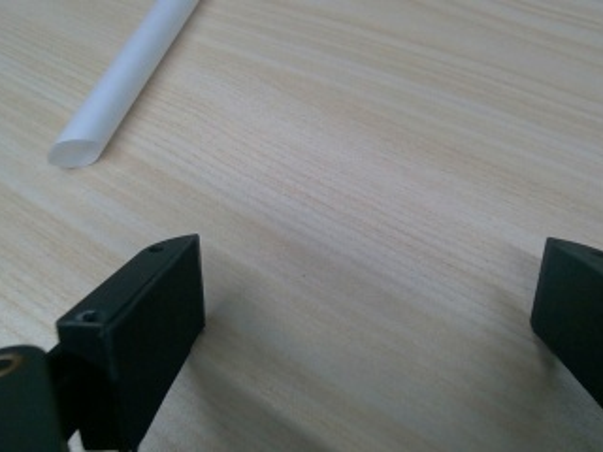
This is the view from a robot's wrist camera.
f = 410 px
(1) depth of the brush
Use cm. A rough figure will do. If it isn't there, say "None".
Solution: None
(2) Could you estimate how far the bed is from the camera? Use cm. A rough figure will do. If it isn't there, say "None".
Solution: None
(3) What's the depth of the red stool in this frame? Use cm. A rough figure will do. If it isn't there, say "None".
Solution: None
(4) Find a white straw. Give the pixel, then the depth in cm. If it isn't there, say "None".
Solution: 121,80, 13 centimeters
